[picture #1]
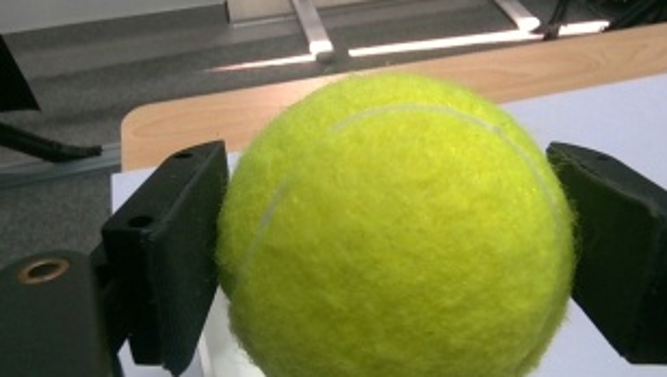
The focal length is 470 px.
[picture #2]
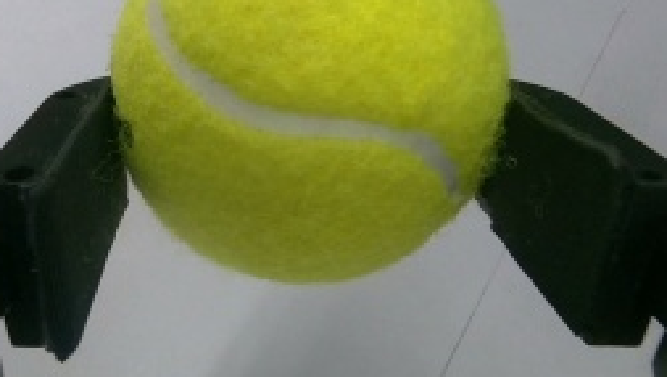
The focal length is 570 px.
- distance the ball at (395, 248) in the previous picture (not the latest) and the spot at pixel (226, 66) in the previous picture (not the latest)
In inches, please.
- Somewhere around 63.2 inches.
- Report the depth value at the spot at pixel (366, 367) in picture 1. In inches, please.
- I'd estimate 2.3 inches.
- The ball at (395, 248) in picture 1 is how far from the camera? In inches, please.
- The camera is 2.2 inches from the ball at (395, 248) in picture 1.
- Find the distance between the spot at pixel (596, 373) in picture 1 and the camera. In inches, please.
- 9.5 inches.
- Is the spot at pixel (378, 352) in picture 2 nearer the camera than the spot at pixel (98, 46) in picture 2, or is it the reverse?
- I'd say the spot at pixel (378, 352) in picture 2.
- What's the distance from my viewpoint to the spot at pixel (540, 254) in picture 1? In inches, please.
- The depth is 2.4 inches.
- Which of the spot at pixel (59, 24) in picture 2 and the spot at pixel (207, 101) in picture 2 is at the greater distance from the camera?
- I think the spot at pixel (59, 24) in picture 2.
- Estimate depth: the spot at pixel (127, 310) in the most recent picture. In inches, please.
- Approximately 7.6 inches.
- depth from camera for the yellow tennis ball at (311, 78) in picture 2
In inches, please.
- The yellow tennis ball at (311, 78) in picture 2 sits about 2.5 inches away.
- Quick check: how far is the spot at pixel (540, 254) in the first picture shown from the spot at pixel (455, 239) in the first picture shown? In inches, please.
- It comes to 0.6 inches.
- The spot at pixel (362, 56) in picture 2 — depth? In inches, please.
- Estimated at 2.5 inches.
